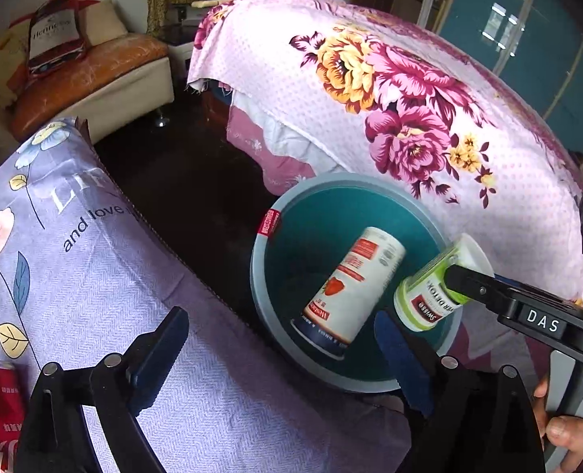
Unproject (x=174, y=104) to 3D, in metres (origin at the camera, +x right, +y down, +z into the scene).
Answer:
(-0.573, -0.668, 1.002)

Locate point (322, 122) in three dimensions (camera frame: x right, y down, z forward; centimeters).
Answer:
(5.2, -18.5, 36.7)

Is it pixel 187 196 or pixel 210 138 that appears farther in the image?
pixel 210 138

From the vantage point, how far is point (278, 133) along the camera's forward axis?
44.3 cm

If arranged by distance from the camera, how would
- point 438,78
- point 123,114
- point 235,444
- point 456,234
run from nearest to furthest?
point 235,444
point 438,78
point 456,234
point 123,114

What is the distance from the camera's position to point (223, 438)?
0.10 m

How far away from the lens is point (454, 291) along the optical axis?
15.5cm

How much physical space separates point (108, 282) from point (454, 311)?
0.31 metres

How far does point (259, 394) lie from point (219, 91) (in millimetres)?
628

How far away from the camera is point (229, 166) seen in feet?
2.88

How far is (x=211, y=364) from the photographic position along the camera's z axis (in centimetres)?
11.8

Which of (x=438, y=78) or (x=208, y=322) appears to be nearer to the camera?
(x=208, y=322)

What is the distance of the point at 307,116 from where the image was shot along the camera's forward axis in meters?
0.38

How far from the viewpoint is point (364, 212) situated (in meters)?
0.31

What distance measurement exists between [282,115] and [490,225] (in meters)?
0.38

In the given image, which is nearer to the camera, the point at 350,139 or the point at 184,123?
the point at 350,139

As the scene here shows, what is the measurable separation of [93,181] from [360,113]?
1.105ft

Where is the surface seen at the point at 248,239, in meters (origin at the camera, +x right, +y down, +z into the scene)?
(-0.132, 0.009, 0.756)

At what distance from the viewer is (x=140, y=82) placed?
0.64 metres

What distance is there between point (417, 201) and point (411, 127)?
0.324 feet

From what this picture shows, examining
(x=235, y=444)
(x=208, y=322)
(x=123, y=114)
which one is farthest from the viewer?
(x=123, y=114)

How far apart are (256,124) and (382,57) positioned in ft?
1.03

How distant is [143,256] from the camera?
14.8cm
